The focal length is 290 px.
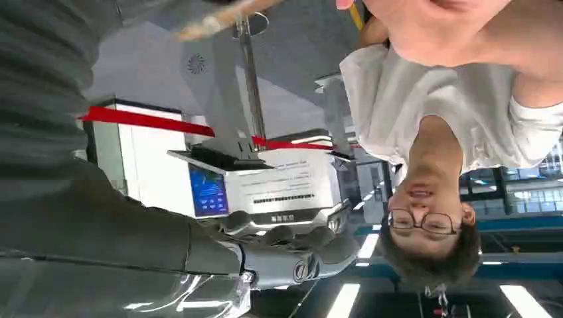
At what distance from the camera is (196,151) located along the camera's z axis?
3.821 feet

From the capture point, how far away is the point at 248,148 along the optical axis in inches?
50.74

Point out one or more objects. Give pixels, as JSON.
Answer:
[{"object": "blurred tan card", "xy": [220, 18]}]

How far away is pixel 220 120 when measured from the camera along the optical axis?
1264mm
